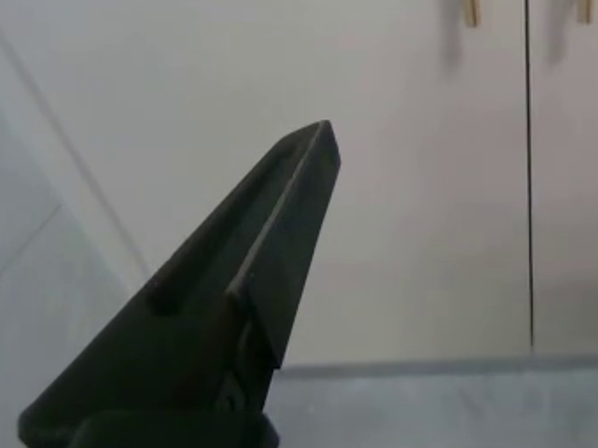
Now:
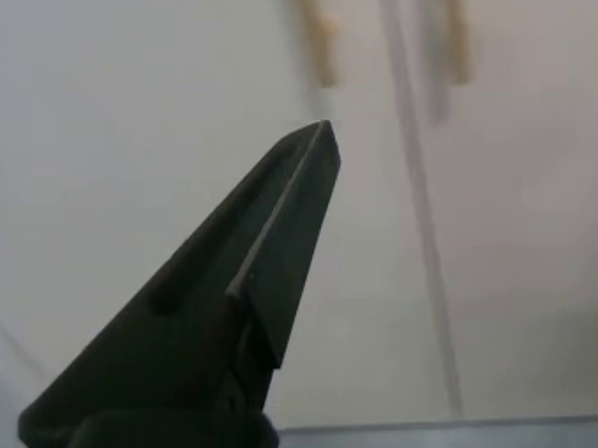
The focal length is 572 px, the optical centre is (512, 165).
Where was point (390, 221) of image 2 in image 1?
[497, 154]
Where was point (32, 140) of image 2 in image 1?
[201, 76]
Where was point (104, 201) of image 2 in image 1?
[250, 135]
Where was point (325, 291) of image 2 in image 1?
[427, 224]
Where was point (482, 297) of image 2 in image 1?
[565, 229]
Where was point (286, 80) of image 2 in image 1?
[432, 22]
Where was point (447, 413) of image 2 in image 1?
[514, 349]
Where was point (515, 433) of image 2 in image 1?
[567, 376]
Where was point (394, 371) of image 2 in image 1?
[474, 305]
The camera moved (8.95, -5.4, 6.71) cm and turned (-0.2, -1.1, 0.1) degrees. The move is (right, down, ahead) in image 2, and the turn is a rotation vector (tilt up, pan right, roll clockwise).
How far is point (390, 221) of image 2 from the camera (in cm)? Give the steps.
Match in image 1: (497, 154)
Lens distortion: small
Corrected for the turn = (497, 154) rotated by (0.2, 1.1, -0.1) degrees = (508, 152)
Disparity in x = 508 - 390 = 118 px
Pixels from centre = 508 - 512 = -4 px
Depth = (focal length · move right - pixels from centre · move ahead) / disparity = (572 · 8.95 - (-4) · 6.71) / 118 = (5119.4 - (-26.84)) / 118 = 5146.24 / 118 = 43.6 cm
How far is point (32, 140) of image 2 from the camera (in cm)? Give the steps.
Match in image 1: (201, 76)
Lens distortion: too large to triangulate
Depth by eye ≈ 37.7 cm
